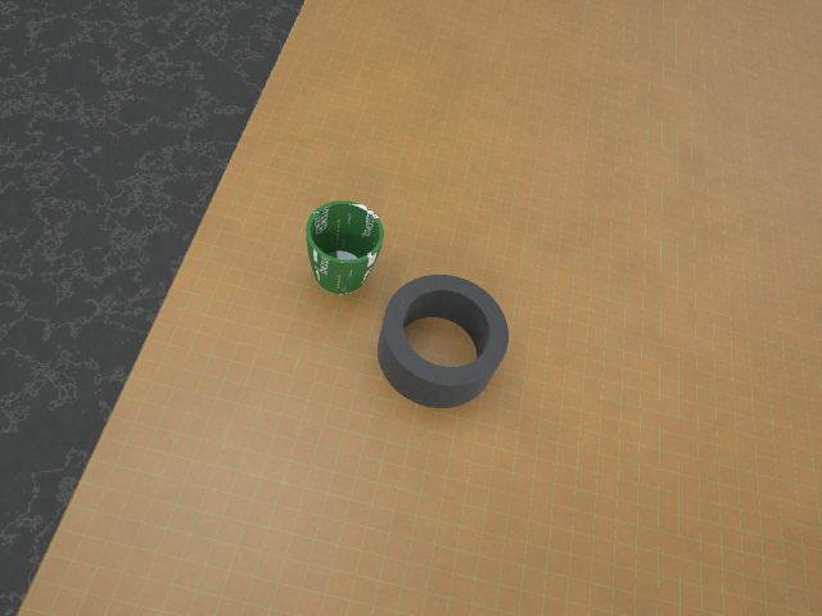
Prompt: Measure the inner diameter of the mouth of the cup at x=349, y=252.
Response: 0.061 m

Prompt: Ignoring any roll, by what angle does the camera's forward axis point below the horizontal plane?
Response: 58°

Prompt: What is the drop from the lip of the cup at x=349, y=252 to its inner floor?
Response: 0.062 m

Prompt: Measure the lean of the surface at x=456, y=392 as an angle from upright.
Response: 0°

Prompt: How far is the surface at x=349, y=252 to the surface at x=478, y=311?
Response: 0.144 m

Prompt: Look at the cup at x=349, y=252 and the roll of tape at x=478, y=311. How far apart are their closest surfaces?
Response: 0.034 m

